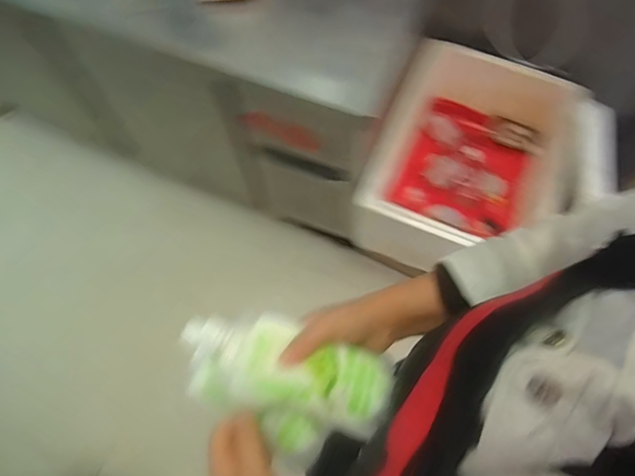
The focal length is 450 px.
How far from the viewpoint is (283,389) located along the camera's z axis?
41.8 cm

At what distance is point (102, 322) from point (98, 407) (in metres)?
0.369

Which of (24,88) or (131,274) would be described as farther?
(131,274)

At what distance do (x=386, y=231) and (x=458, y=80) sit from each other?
66.4 cm

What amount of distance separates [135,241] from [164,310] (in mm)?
360

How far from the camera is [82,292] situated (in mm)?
2166

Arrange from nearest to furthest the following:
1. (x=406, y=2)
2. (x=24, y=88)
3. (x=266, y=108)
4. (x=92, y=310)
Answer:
(x=266, y=108) < (x=406, y=2) < (x=24, y=88) < (x=92, y=310)

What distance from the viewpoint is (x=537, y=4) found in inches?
46.90

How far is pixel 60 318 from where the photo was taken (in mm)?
2115

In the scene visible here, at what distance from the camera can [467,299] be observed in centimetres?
42.0

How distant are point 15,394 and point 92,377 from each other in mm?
278

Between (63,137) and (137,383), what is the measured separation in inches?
45.24

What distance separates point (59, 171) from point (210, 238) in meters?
0.721

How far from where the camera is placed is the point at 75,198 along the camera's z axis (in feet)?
7.057

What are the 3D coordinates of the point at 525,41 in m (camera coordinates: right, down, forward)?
(0.612, -0.579, 1.283)

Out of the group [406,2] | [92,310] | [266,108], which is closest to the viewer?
[266,108]

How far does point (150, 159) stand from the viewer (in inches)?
72.72

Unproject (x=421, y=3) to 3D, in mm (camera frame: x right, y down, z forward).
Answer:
(313, -700, 1322)

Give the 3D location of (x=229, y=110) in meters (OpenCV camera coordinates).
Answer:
(-0.212, -0.309, 1.109)

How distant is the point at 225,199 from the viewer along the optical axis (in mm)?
1930

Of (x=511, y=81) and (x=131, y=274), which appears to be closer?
(x=511, y=81)

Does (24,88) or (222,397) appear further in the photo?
(24,88)

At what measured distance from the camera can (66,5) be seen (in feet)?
4.791
